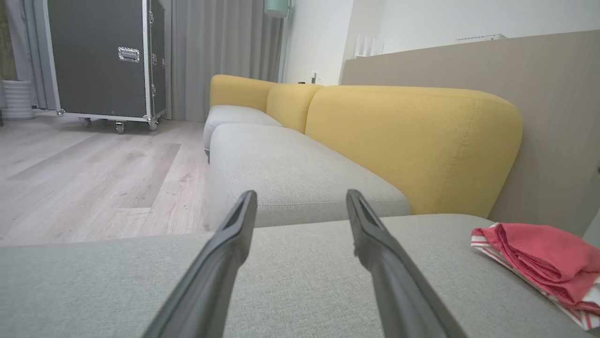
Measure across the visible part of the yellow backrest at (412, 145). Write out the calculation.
Physical size ≈ 42.5 cm
Edge pixels: (410, 204), (415, 87)
Size in pixels = √((415 - 410)² + (204 - 87)²) = 117 px
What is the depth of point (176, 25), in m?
2.78
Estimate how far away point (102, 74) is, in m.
1.85
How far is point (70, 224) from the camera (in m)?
0.83
